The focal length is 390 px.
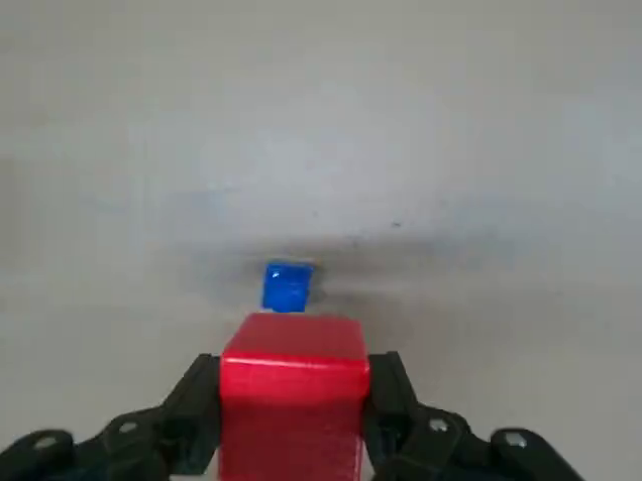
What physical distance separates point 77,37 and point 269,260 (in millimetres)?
223

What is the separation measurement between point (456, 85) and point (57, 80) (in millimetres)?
306

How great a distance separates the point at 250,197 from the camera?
30.4 centimetres

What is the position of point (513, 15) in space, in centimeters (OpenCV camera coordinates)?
(14.5, -17.0, 29.3)

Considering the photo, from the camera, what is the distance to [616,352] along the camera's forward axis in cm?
31.3

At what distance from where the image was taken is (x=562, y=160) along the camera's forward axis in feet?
0.987

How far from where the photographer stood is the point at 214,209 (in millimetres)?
305

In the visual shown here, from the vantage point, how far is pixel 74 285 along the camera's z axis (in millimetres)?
311

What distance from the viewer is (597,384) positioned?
315 mm

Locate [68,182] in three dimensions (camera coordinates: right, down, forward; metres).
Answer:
(-0.198, -0.046, 0.305)

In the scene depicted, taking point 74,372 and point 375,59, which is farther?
point 74,372

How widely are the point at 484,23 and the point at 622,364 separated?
29.3 cm

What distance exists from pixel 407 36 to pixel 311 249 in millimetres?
178

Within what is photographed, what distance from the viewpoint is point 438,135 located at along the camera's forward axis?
30.0cm

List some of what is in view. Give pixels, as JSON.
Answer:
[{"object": "red cube", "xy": [294, 401]}]

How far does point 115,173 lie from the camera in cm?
30.4
